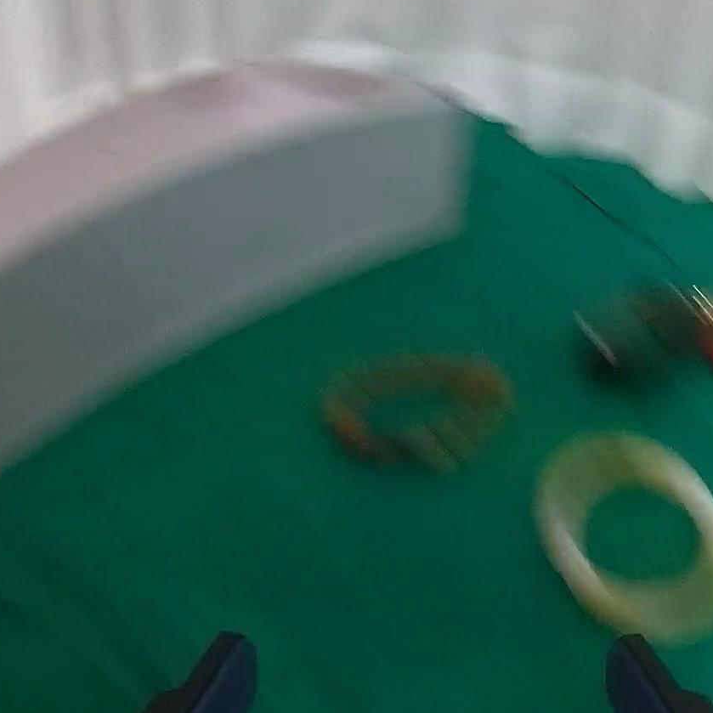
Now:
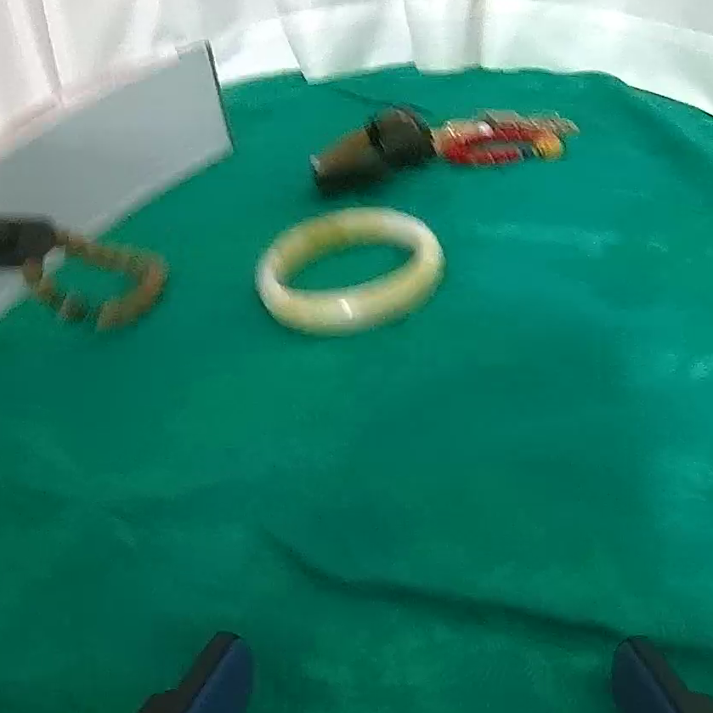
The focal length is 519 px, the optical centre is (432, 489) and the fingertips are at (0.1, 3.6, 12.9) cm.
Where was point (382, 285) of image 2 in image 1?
[682, 589]
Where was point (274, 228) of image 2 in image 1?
[547, 425]
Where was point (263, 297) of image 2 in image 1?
[559, 559]
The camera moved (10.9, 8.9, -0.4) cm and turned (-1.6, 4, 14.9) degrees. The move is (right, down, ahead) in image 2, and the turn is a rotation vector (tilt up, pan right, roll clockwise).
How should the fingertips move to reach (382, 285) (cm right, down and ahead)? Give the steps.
Match in image 1: (682, 589)
Lens distortion: too large to triangulate
Depth by eye ≈ 18.7 cm
Right of the camera ≈ -1.9 cm
Down from the camera ≈ -7.8 cm
Offset = (right, down, depth) − fingertips = (-1.9, -7.8, 18.7) − (0.1, 3.6, 12.9) = (-2.0, -11.4, 5.8) cm
Would the fingertips close on that exact spot? no
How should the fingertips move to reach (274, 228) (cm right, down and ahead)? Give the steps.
Match in image 1: (547, 425)
Lens distortion: too large to triangulate
Depth by eye ≈ 24.2 cm
Right of the camera ≈ -8.4 cm
Down from the camera ≈ -13.9 cm
Offset = (right, down, depth) − fingertips = (-8.4, -13.9, 24.2) − (0.1, 3.6, 12.9) = (-8.5, -17.5, 11.3) cm
Would the fingertips close on that exact spot? no
